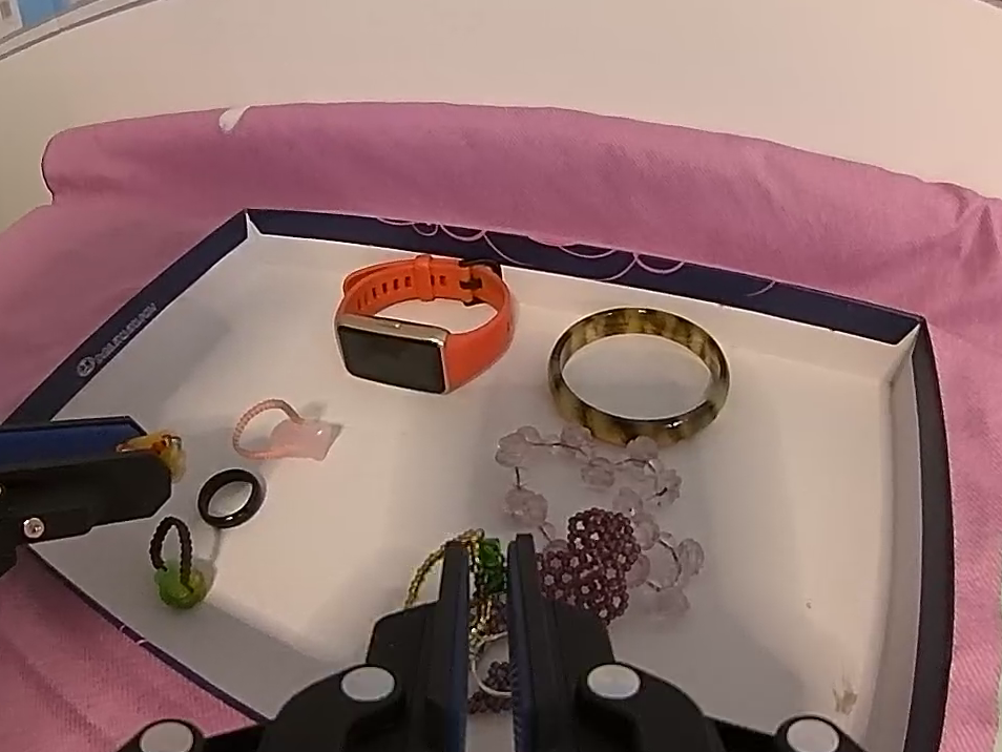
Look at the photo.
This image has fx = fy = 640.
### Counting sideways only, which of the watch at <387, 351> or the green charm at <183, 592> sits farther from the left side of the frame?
the watch

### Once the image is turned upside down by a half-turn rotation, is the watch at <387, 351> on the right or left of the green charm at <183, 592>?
left

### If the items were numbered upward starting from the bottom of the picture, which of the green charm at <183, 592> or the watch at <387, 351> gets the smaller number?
the green charm

